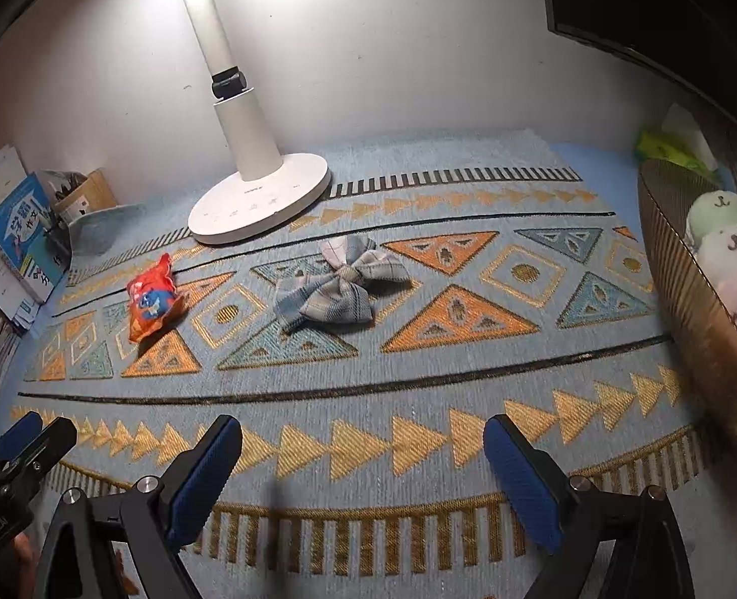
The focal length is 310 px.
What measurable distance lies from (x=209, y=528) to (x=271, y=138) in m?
0.34

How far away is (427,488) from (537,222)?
197mm

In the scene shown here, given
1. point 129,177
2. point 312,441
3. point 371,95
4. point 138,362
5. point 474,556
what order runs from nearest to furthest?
point 474,556
point 312,441
point 138,362
point 371,95
point 129,177

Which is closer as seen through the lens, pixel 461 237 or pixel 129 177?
pixel 461 237

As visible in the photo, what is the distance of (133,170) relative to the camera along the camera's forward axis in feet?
1.07

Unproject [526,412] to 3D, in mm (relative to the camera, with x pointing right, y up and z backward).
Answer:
(71, -48, -119)

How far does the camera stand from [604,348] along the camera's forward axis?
0.13 metres

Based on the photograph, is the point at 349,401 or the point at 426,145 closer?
the point at 349,401

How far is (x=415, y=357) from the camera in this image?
0.488 feet

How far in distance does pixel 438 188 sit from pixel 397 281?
124 millimetres

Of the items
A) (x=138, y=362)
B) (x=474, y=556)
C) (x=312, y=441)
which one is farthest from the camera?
(x=138, y=362)

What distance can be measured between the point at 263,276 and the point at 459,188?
0.573ft

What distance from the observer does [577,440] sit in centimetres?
10.4

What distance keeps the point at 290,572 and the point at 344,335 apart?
0.12m

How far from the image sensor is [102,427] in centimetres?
14.5

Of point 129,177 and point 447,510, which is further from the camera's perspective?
point 129,177

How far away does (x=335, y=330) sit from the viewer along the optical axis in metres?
0.17

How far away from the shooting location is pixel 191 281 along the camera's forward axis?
22.7 centimetres

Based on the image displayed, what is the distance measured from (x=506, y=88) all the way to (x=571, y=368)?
1.079 ft

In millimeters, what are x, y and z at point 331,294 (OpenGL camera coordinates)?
(-20, 3, -168)

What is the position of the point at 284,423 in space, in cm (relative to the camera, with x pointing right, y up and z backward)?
(-4.0, -5.8, -13.5)

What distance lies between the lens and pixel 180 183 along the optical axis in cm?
35.7

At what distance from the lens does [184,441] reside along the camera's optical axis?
5.28 inches
